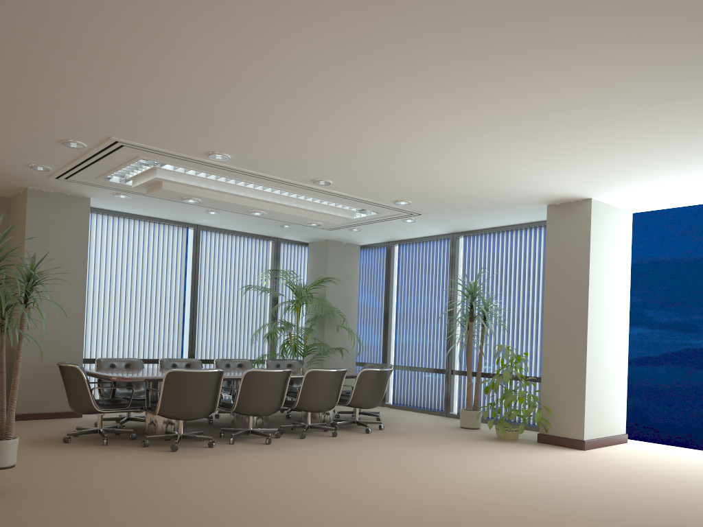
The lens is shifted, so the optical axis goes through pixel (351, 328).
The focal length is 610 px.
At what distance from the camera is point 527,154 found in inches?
226

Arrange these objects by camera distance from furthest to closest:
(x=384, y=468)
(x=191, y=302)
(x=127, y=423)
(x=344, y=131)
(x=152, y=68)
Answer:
(x=191, y=302) > (x=127, y=423) > (x=384, y=468) > (x=344, y=131) > (x=152, y=68)

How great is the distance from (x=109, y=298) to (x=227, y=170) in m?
3.82

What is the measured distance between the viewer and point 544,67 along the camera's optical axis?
12.9 ft

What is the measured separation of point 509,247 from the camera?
30.4ft

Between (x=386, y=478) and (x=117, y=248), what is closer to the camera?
(x=386, y=478)

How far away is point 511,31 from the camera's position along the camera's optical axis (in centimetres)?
349

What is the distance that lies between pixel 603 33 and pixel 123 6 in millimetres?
2723

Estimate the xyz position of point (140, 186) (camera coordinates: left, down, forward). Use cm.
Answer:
(250, -168, 718)

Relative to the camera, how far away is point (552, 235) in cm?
770

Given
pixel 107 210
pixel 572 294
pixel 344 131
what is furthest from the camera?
pixel 107 210

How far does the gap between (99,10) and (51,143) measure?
9.73 feet

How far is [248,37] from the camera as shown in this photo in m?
3.68

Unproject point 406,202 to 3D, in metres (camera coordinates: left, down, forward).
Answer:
(-0.70, -1.63, 7.82)

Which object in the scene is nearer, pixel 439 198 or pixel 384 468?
pixel 384 468

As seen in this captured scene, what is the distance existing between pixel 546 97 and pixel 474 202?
339cm

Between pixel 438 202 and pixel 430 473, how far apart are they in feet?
12.3

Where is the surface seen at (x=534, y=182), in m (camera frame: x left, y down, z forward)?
(-2.02, -1.61, 6.69)

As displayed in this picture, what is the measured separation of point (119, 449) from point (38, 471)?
1085 mm

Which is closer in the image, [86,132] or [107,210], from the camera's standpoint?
[86,132]

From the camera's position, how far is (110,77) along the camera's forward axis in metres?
4.35

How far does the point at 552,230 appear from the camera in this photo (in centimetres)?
770

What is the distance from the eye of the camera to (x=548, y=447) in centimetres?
736
